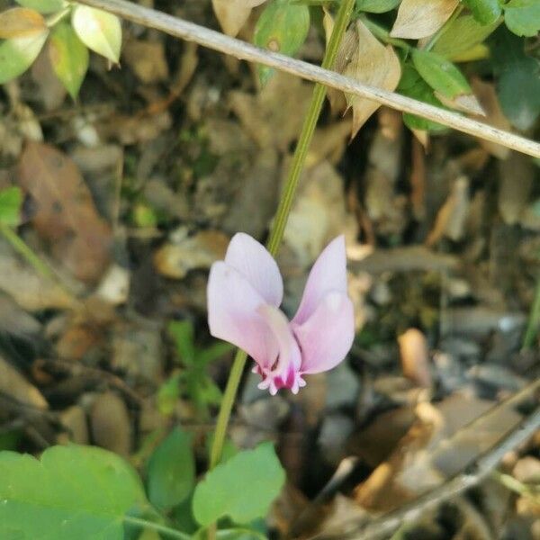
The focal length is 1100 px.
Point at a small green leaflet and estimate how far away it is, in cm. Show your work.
Position in the image: (239, 487)
Edges: (194, 517), (279, 463)
Span in pixels = sqrt((279 - 194)^2 + (517 - 463)^2) = 101 px
True span ≈ 1.7 cm
Depth = focal length * true span / span in pixels = 1100 * 1.7 / 101 = 18.5 cm
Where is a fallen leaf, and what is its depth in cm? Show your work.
Position in the image: (65, 211)
Edges: (32, 142), (97, 277)
Span in pixels = sqrt((97 - 32)^2 + (277 - 142)^2) = 150 px
True span ≈ 3.1 cm
Depth = focal length * true span / span in pixels = 1100 * 3.1 / 150 = 22.7 cm
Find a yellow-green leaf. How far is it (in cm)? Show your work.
Position in the image: (68, 58)
Edges: (60, 22), (76, 95)
Span in pixels = sqrt((76 - 60)^2 + (95 - 22)^2) = 75 px
True span ≈ 1.3 cm
Depth = focal length * true span / span in pixels = 1100 * 1.3 / 75 = 19.1 cm
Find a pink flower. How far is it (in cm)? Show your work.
Position in the image: (269, 325)
Edges: (211, 267), (345, 354)
Span in pixels = sqrt((345 - 211)^2 + (354 - 267)^2) = 160 px
True span ≈ 2.4 cm
Depth = focal length * true span / span in pixels = 1100 * 2.4 / 160 = 16.5 cm
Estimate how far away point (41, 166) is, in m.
0.229
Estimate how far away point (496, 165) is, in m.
0.244
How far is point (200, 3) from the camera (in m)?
0.229
